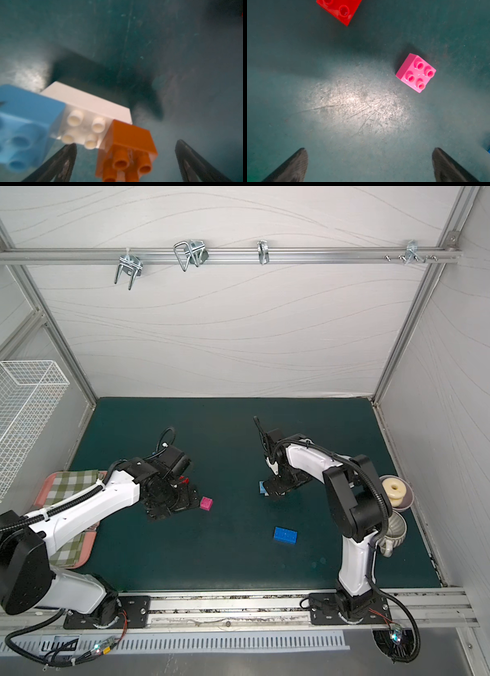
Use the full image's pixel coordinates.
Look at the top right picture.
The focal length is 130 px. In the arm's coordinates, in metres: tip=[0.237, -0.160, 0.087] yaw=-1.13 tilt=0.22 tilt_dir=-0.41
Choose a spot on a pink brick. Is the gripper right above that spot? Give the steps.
Pink brick: at (415, 72)
Spot straight below the gripper: (360, 108)
Gap right in the image: about 0.062 m
Gap up in the image: about 0.047 m
Image right, in the arm's axes = (cos(yaw), sin(yaw)) = (cos(-1.13), sin(-1.13)) = (0.427, -0.904)
Image up, in the arm's axes = (-sin(yaw), cos(yaw)) = (0.904, 0.427)
Move = gap right * image right + gap up * image up = 0.062 * (0.427, -0.904) + 0.047 * (0.904, 0.427) = (0.069, -0.036) m
New position = tip + move = (0.237, -0.160) + (0.069, -0.036) = (0.306, -0.196) m
Length of the move = sqrt(0.069^2 + (-0.036)^2) = 0.078 m
Lined up (within 0.02 m)? 0.078 >= 0.02, so no
